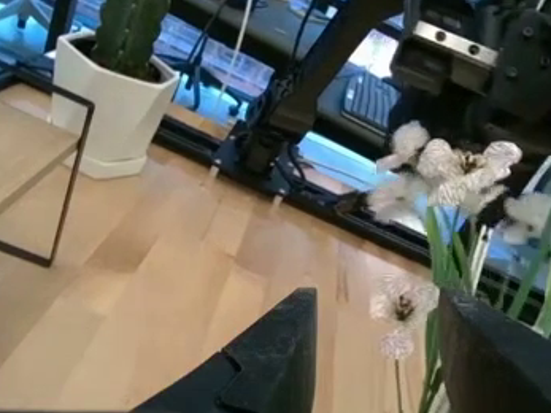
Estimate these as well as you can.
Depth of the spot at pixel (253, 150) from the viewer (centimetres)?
79
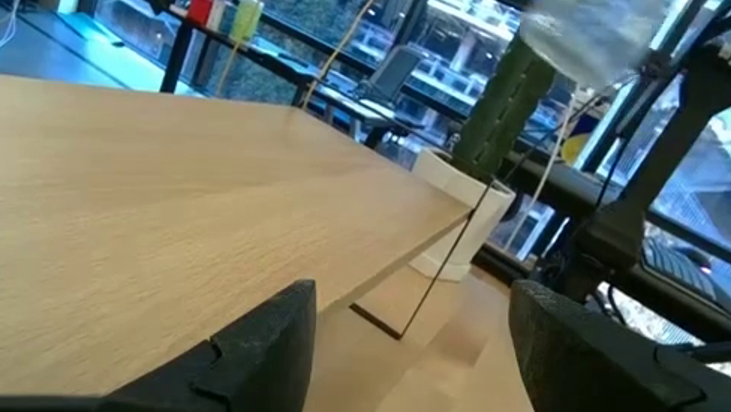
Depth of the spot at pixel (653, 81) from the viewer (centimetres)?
104
